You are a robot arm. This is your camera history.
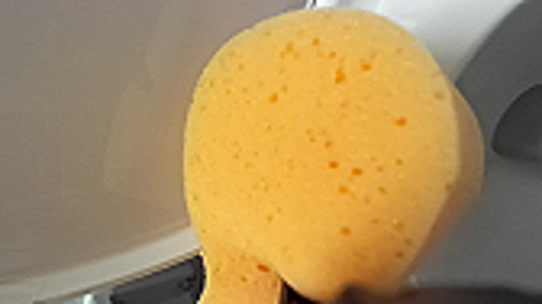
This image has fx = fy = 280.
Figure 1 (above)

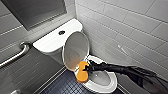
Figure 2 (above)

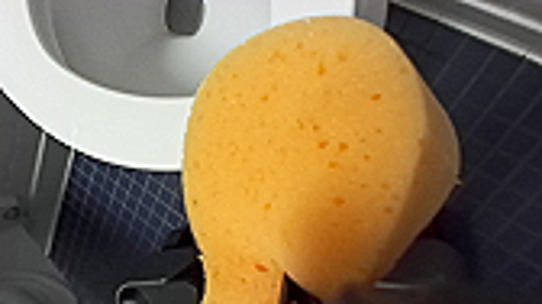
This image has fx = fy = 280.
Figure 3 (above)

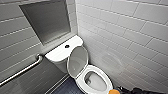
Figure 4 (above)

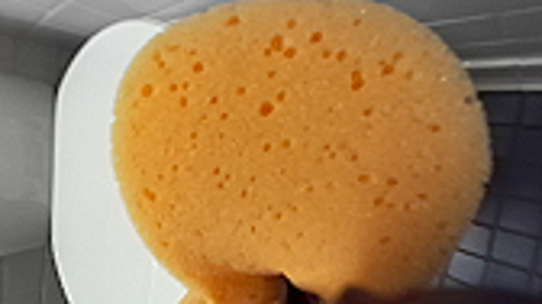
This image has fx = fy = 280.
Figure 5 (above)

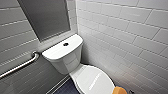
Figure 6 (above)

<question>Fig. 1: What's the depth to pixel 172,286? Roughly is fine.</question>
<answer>The image puts pixel 172,286 at a depth of 79 cm.</answer>
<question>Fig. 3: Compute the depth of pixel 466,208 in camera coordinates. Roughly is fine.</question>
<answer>The range from the camera to pixel 466,208 is 59 cm.</answer>
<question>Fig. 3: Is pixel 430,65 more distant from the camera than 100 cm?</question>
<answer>no</answer>
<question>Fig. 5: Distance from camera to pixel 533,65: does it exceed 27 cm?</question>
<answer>yes</answer>
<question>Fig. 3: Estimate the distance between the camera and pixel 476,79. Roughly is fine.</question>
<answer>The z-distance from the camera to pixel 476,79 is 55 cm.</answer>
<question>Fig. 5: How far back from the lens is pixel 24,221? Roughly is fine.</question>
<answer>The range from the camera to pixel 24,221 is 51 cm.</answer>
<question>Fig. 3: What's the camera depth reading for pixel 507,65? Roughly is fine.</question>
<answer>In camera coordinates, pixel 507,65 has a depth of 53 cm.</answer>
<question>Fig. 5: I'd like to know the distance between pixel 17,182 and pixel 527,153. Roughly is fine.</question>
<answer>Pixel 17,182 and pixel 527,153 are 84 cm apart.</answer>
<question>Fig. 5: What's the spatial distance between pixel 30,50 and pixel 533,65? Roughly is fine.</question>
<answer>In the real scene, pixel 30,50 and pixel 533,65 are separated by 94 cm, point to point.</answer>
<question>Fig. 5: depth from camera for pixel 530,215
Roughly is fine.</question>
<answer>By my estimate, pixel 530,215 is 42 cm from the camera.</answer>
